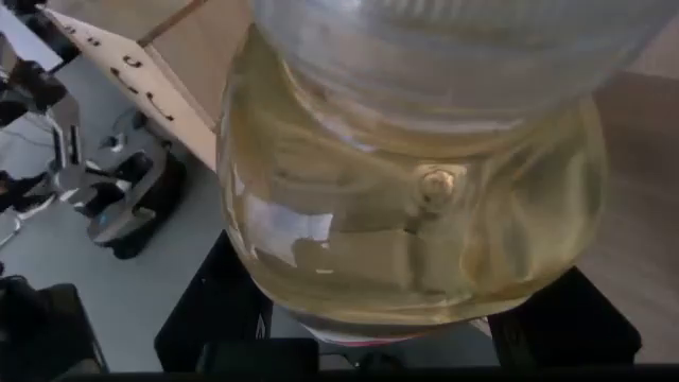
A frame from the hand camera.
Can you tell if pixel (614, 105) is closer to the camera than pixel (131, 246)? Return a boolean.
=> true
Need depth of pixel (665, 290) from the camera. I need it in centimeters.
=> 37.2 centimetres
What's the z-distance of pixel (648, 259) from the camera in centimeters?
=> 39.6 centimetres
Give me the depth of pixel (614, 257). I need it in centimeters.
=> 41.1 centimetres
Can you tell how far pixel (625, 290) is from the camera in centimeters?
=> 38.6 centimetres
What depth does the camera see pixel (616, 293) at in centimeters?
=> 38.7 centimetres
